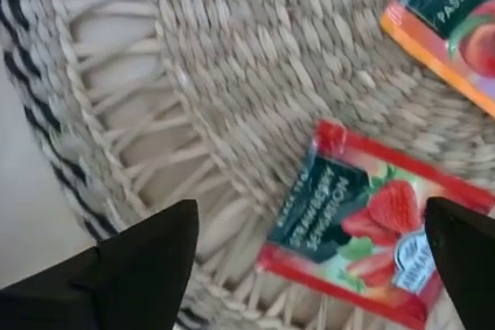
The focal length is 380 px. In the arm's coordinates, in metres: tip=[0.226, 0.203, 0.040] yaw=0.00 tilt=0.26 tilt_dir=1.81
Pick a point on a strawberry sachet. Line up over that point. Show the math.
Strawberry sachet: pixel (373, 229)
Spot straight below the gripper: (312, 193)
Offset right in the picture ≈ 0.023 m
Offset up in the picture ≈ -0.014 m
Picture right, in the arm's axes = (cos(yaw), sin(yaw)) = (cos(0.00), sin(0.00)) = (1.000, 0.000)
Picture up, in the arm's axes = (-sin(yaw), cos(yaw)) = (0.000, 1.000)
Move = offset right · picture right + offset up · picture up = 0.023 · (1.000, 0.000) + (-0.014) · (0.000, 1.000) = (0.023, -0.014) m
New position = tip + move = (0.226, 0.203) + (0.023, -0.014) = (0.249, 0.189) m
Length of the move = √(0.023² + (-0.014)²) = 0.027 m
Lined up before moving (within 0.02 m)? 0.027 ≥ 0.02, so no
